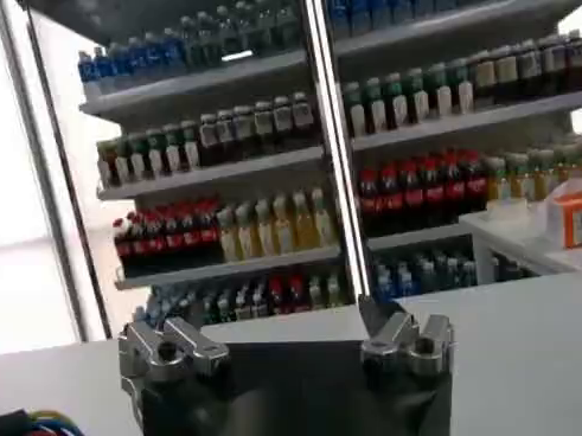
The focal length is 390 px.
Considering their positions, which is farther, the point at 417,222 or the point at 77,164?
the point at 77,164

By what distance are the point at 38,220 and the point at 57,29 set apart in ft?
3.468

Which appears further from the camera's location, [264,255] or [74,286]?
[74,286]

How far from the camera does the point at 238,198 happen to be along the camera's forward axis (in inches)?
69.42

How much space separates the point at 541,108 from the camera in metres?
1.354

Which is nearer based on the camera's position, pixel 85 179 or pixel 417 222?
pixel 417 222

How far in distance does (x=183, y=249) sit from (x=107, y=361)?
0.894 m

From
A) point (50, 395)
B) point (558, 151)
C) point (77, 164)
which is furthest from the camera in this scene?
point (77, 164)

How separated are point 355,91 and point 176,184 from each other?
28.87 inches

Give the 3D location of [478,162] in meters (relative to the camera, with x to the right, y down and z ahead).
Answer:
(0.641, -0.189, 1.377)

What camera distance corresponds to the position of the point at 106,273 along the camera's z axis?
2.191m

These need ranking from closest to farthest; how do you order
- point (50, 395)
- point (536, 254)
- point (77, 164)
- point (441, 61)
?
point (50, 395) → point (536, 254) → point (441, 61) → point (77, 164)

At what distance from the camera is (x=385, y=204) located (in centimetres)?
139.2

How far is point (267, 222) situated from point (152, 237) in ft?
1.486

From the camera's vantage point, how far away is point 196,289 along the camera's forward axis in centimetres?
165.8

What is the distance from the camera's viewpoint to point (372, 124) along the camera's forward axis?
1426 mm

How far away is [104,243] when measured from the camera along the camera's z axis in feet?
7.117

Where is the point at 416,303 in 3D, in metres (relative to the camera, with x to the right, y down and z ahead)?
(0.204, 0.140, 0.646)

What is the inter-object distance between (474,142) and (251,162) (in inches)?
36.04

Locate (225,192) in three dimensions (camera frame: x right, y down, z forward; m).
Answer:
(-0.297, -0.114, 1.767)

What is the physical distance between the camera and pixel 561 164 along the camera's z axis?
4.399 feet

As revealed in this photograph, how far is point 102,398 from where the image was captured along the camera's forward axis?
516mm

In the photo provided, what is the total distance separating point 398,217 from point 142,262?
0.999 meters
